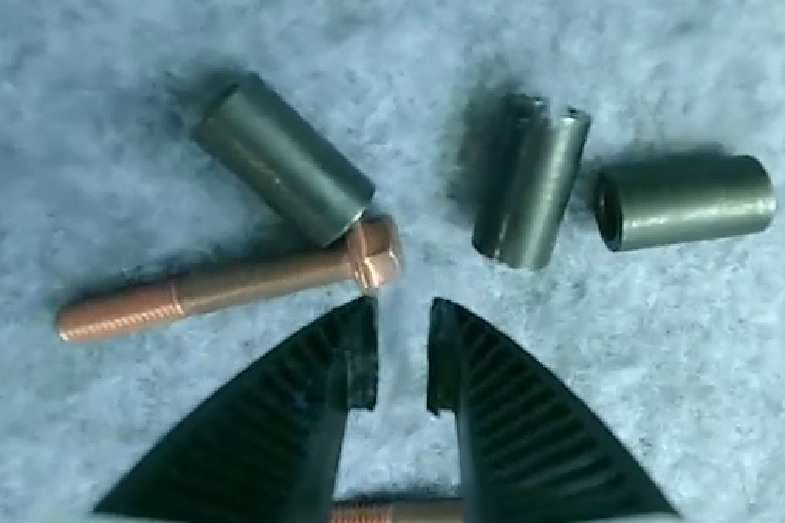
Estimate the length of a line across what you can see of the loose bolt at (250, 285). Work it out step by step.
Real size ≈ 7.4 cm
Edges: (64, 340), (399, 243)
Size in pixels = √((399 − 64)² + (340 − 243)²) = 349 px
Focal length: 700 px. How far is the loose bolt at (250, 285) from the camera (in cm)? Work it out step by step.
Distance = focal length × real size / size in pixels = 700 × 7.4 / 349 = 14.8 cm
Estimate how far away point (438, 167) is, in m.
0.153
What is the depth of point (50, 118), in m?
0.138
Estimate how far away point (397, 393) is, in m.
0.171
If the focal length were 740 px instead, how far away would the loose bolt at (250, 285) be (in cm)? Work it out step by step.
Distance = focal length × real size / size in pixels = 740 × 7.4 / 349 = 15.7 cm
